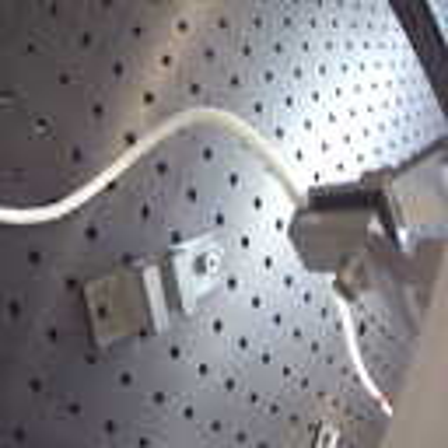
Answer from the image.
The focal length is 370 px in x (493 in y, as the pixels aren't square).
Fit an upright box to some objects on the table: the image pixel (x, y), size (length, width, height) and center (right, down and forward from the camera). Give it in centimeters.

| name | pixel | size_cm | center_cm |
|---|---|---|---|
| gray metal bracket | [124, 302] | [9.2, 3.1, 2.8] | [-3.2, 2.7, 21.1] |

